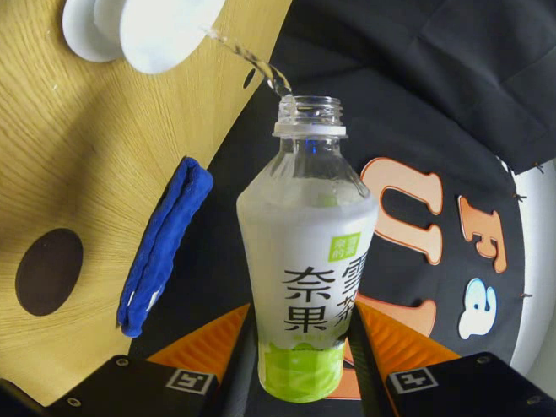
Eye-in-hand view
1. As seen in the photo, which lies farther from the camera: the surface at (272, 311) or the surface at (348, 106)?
the surface at (348, 106)
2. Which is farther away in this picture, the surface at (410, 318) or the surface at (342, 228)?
the surface at (410, 318)
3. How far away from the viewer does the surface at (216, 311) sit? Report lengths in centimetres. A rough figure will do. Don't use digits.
forty-five centimetres
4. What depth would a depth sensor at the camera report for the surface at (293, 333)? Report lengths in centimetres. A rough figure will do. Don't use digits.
ten centimetres
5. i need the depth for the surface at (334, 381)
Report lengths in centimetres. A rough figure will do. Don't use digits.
twelve centimetres
